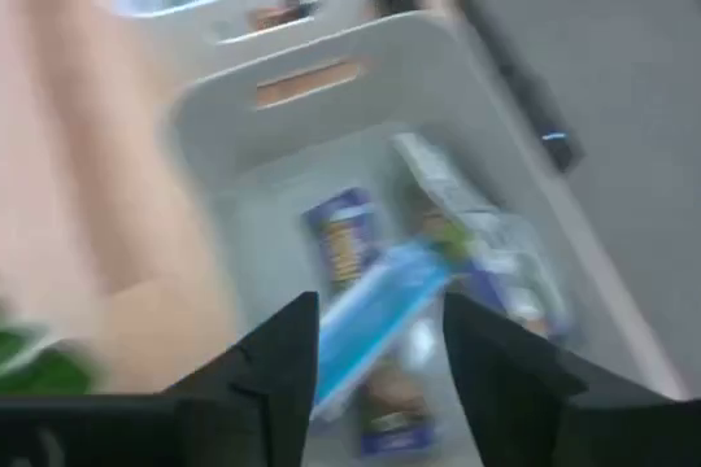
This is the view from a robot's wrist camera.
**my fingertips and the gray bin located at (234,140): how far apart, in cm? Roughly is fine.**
The gap is 15 centimeters.

